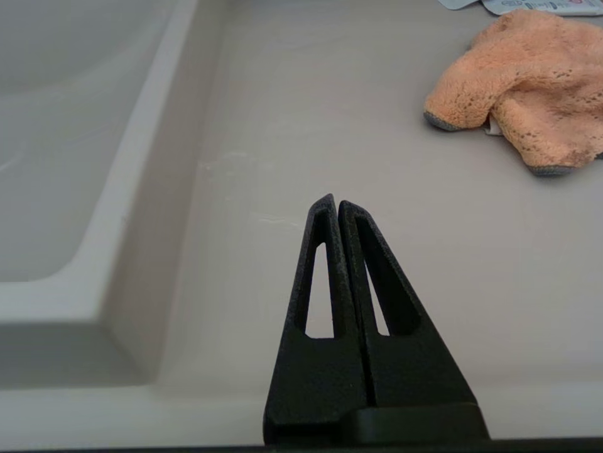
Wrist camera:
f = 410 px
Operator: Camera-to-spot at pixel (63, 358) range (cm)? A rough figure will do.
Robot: 16 cm
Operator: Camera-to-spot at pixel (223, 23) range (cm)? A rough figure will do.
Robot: 36 cm
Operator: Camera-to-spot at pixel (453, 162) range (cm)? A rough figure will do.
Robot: 26 cm
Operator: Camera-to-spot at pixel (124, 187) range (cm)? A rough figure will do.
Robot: 17 cm
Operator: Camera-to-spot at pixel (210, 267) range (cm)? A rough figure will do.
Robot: 21 cm
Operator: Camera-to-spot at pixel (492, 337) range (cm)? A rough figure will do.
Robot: 19 cm
